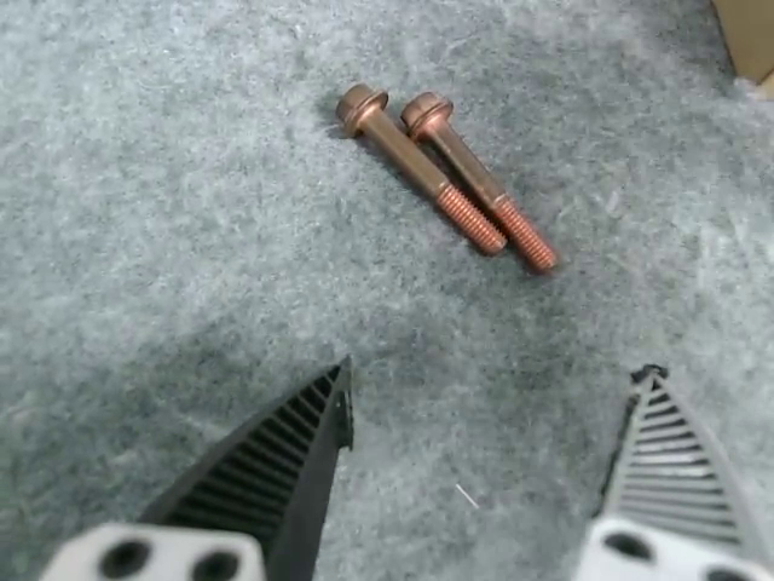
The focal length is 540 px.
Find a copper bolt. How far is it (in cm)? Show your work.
Position in the image: (360, 105)
Edges: (348, 91), (470, 239)
Apparent span = √((470 − 348)² + (239 − 91)²) = 192 px
Real span ≈ 6.7 cm
Depth = focal length × real span ÷ apparent span = 540 × 6.7 ÷ 192 = 18.8 cm
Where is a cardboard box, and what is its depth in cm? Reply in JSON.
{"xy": [745, 18], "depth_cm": 24.1}
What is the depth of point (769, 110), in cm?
23.2
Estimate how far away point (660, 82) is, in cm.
23.0
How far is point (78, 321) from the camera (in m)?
0.164
